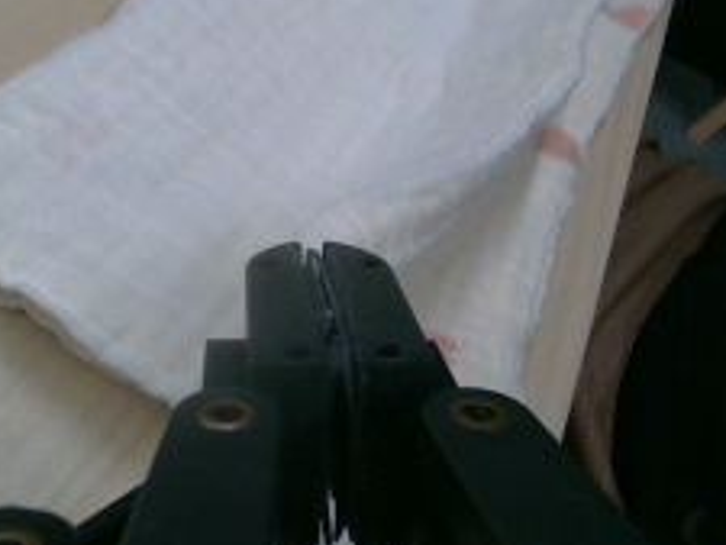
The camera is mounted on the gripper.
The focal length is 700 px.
(1) The spot at pixel column 463, row 307 — depth?
(A) 127 centimetres
(B) 66 centimetres
(C) 35 centimetres
(D) 18 centimetres
Solution: D
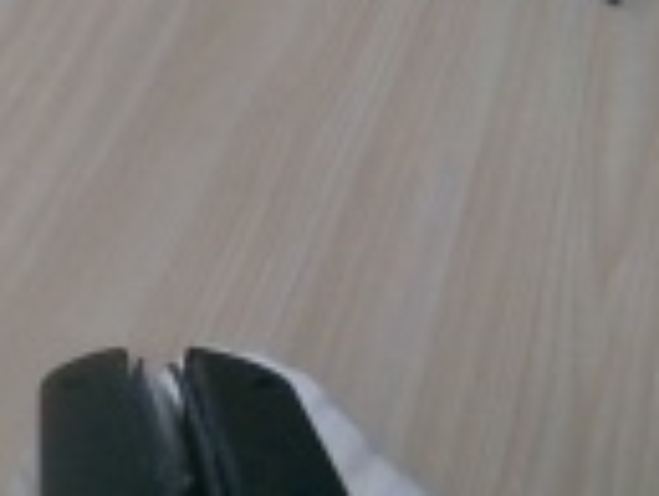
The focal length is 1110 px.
(2) The spot at pixel column 355, row 94 — depth?
(A) 30 centimetres
(B) 59 centimetres
(C) 42 centimetres
Solution: A
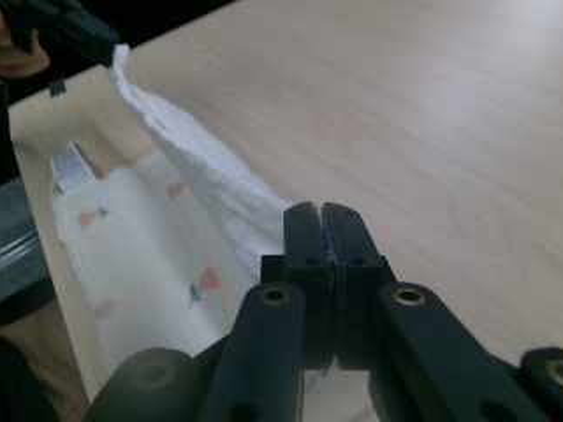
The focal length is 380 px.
(3) The spot at pixel column 560, row 243 — depth?
(A) 11 centimetres
(B) 22 centimetres
Solution: B
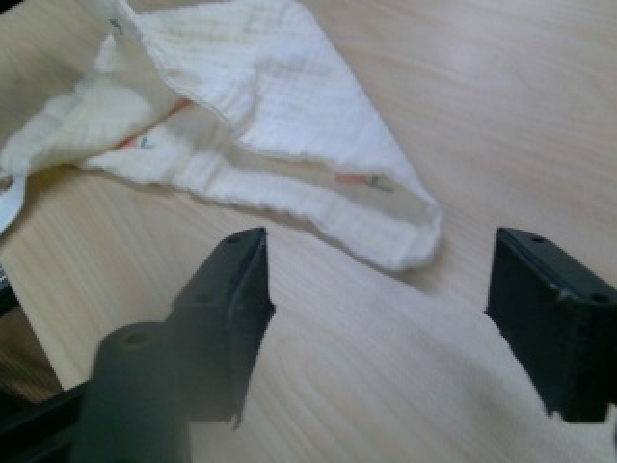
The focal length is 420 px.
(4) The spot at pixel column 498, row 193 — depth?
(A) 23 centimetres
(B) 17 centimetres
Solution: B
